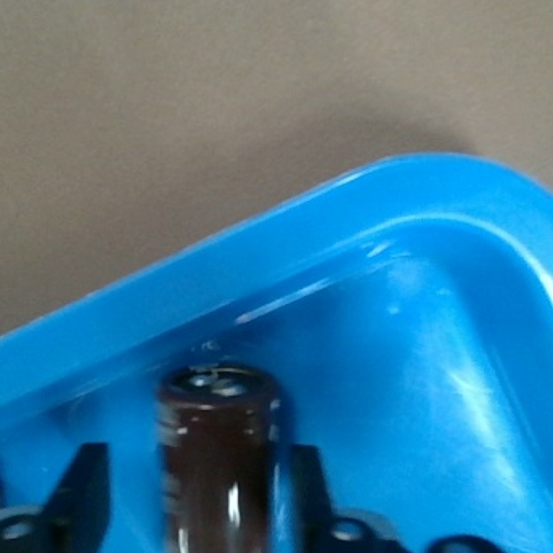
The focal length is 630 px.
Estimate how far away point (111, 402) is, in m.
0.165
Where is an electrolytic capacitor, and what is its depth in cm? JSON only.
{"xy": [219, 491], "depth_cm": 13.1}
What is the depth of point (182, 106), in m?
0.155
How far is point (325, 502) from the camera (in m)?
0.130
